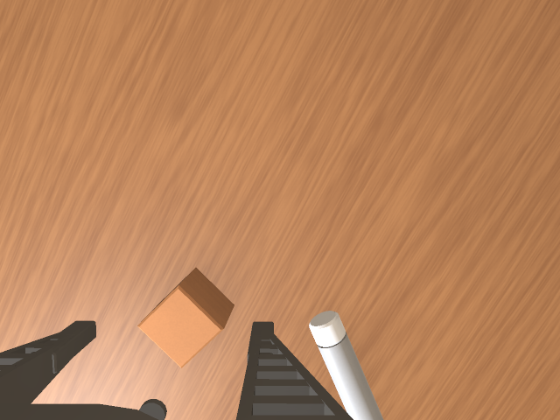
<question>Depth of the point at 4,111 from the viewer? Tell me briefly.</question>
<answer>The depth is 16.0 cm.</answer>
<question>Find the depth of the point at 301,85. Tell me briefly.</question>
<answer>15.1 cm or so.</answer>
<question>What depth would a depth sensor at the camera report for the cube at 188,318? Tell me briefly.</question>
<answer>I'd estimate 14.2 cm.</answer>
<question>What's the camera depth reading for the marker at 344,367? Tell me briefly.</question>
<answer>15.3 cm, roughly.</answer>
